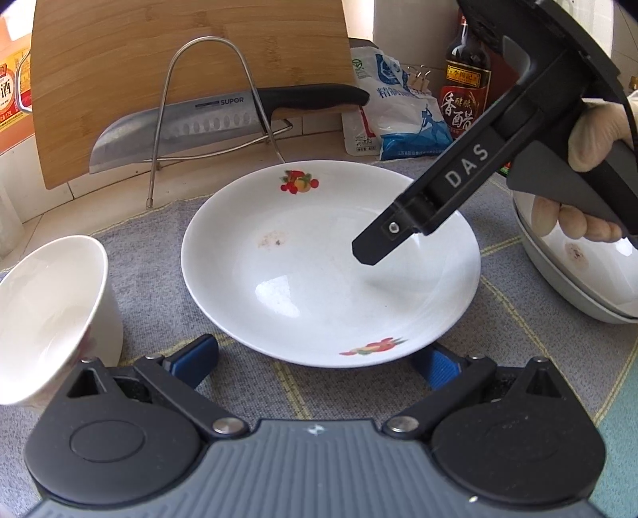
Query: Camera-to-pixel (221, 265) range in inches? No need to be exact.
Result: 7 inches, roughly.
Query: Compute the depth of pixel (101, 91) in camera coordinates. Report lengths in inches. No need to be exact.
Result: Estimated at 7 inches.
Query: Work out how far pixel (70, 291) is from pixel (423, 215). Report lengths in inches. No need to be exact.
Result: 8 inches or so.
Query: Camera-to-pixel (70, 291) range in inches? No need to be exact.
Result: I'd say 6 inches.
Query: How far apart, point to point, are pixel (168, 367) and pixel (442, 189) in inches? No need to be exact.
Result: About 5 inches.
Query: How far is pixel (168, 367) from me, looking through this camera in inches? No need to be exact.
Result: I'd say 4 inches.
